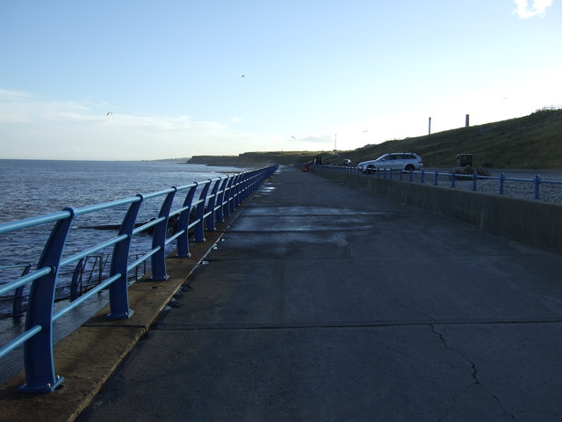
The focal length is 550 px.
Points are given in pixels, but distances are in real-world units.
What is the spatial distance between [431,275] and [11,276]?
13.4m

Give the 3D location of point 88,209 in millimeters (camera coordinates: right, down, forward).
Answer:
(-1515, -10, 4340)

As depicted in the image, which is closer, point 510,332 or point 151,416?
point 151,416

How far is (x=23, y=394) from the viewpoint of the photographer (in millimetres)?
3684

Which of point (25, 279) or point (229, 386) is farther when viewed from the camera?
point (229, 386)

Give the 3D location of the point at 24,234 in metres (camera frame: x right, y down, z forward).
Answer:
(-12.20, 1.11, 26.22)

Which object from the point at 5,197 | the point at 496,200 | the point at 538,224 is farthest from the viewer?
the point at 5,197

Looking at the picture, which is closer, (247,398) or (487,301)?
(247,398)

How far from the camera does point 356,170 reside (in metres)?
39.5

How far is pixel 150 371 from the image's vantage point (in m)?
4.29

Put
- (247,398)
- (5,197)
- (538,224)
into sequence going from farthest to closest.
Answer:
1. (5,197)
2. (538,224)
3. (247,398)

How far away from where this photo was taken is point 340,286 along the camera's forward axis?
23.3 feet

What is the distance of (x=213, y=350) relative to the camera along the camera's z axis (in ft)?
15.6

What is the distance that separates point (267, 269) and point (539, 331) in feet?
13.4

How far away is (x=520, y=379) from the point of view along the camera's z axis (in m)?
4.12

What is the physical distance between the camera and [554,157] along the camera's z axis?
5697 centimetres

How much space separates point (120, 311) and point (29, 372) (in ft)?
5.69

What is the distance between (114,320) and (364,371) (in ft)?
8.41

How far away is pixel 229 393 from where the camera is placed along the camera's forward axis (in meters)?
3.89

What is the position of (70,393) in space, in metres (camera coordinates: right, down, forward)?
(-1.42, 1.23, 3.74)

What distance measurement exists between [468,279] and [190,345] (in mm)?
4217

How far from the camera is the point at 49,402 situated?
3.58 m

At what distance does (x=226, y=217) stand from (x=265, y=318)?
10.5 meters
